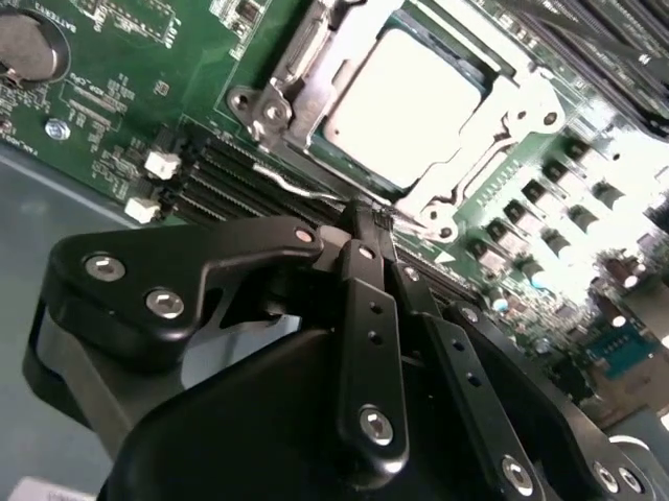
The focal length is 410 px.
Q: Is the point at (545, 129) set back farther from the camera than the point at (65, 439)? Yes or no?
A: no
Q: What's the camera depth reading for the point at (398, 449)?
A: approx. 6 centimeters
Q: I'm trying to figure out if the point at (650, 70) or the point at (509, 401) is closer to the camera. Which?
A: the point at (509, 401)
